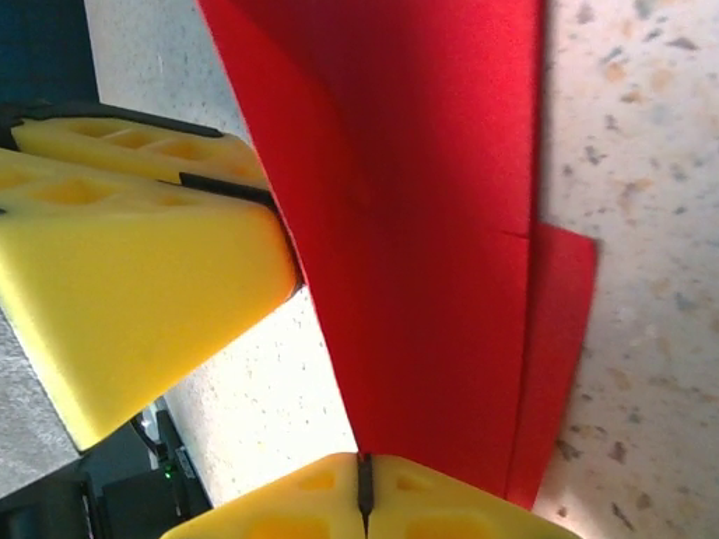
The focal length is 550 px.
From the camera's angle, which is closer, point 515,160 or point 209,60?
point 515,160

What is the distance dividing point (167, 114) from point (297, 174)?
246 millimetres

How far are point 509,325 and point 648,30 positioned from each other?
0.150 ft

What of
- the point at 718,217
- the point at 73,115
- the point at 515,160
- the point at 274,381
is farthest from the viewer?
the point at 274,381

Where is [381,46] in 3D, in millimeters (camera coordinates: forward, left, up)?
(93, -4, 38)

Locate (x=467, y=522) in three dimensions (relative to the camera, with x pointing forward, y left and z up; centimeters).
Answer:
(6.9, -1.4, -3.2)

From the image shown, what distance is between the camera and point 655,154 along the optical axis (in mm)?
67

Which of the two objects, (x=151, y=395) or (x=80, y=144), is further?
(x=80, y=144)

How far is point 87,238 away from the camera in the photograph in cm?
7.0

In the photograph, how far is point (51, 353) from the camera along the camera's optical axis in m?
0.07

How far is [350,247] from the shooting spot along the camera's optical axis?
0.317 ft

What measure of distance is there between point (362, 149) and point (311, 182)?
0.01m

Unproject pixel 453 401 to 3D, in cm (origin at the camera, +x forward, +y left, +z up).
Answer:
(9.9, -1.7, -2.4)

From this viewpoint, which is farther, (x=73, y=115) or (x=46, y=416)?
(x=73, y=115)

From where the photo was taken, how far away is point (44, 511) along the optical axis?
383mm

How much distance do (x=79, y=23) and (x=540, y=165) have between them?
64.8cm

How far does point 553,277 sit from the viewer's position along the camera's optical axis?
8.3 centimetres

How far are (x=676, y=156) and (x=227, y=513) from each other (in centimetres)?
7.1

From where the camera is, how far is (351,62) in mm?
98

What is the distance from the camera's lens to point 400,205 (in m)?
0.10

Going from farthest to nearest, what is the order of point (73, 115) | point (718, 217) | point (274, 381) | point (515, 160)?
point (274, 381) > point (73, 115) > point (515, 160) > point (718, 217)

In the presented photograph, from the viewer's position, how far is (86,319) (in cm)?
7.2

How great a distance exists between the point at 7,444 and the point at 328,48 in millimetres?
83
